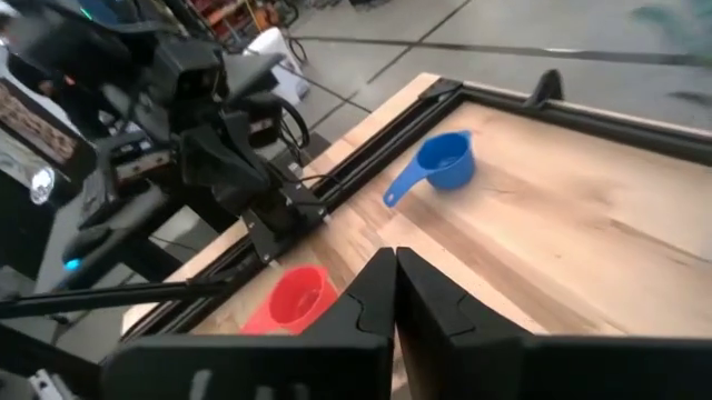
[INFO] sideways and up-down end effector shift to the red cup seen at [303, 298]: 8 centimeters left, 22 centimeters down.
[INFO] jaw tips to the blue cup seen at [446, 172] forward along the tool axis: 35 centimeters.
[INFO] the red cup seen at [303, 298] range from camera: 46 centimeters.
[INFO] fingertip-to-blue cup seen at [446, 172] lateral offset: 10 centimeters right.
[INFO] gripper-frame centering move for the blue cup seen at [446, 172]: 10 centimeters right, 7 centimeters down.
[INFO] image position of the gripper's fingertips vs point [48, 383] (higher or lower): Higher.
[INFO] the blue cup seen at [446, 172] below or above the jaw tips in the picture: Above.
